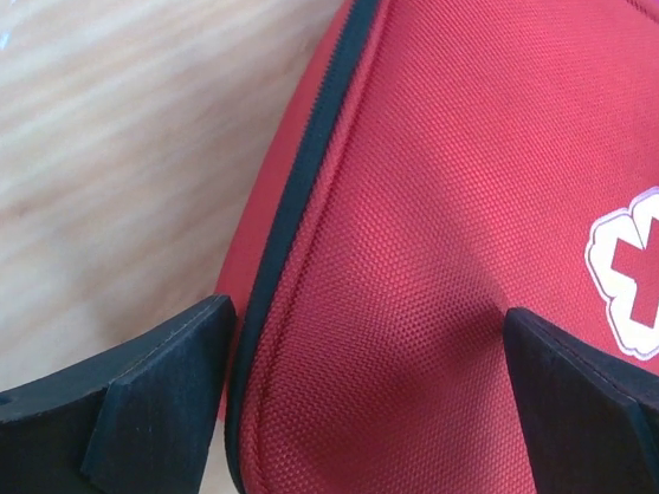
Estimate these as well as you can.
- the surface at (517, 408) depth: 14.4 cm
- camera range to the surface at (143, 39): 22.1 cm
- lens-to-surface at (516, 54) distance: 16.5 cm
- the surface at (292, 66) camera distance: 24.1 cm
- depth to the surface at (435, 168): 14.6 cm
